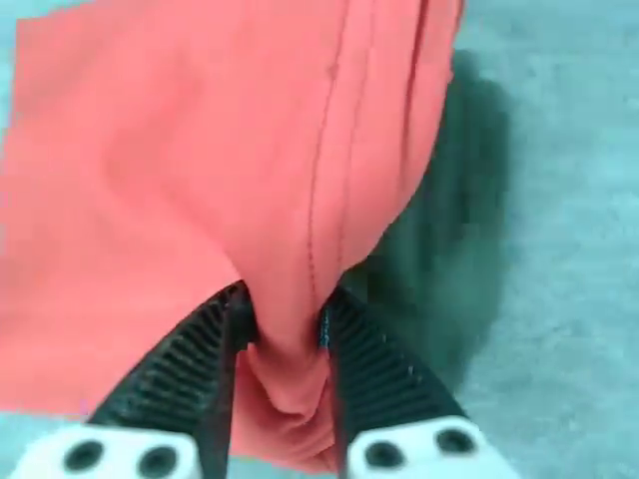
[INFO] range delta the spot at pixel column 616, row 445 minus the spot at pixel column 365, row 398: 16.5 cm
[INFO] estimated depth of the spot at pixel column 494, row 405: 24.6 cm
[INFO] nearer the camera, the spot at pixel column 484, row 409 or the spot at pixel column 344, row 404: The spot at pixel column 344, row 404
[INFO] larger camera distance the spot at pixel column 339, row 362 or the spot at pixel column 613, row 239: The spot at pixel column 613, row 239
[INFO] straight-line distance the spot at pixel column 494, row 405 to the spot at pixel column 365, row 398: 18.8 cm
